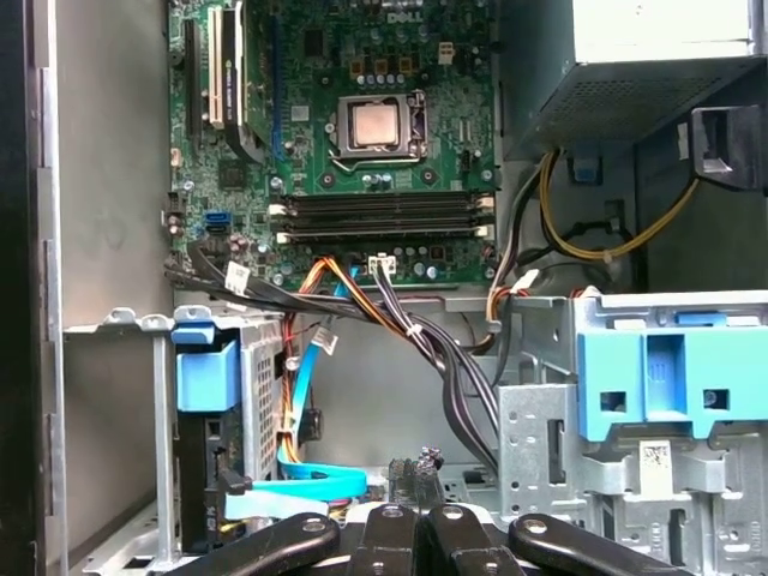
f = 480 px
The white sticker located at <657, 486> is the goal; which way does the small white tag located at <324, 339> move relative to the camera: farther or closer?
closer
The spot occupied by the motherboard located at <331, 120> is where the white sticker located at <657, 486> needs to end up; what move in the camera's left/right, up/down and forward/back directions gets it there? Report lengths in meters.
left by 0.159 m, then up by 0.214 m, then forward by 0.149 m
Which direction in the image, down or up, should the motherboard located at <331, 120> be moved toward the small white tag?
down
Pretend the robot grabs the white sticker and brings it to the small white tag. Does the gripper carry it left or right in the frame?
left
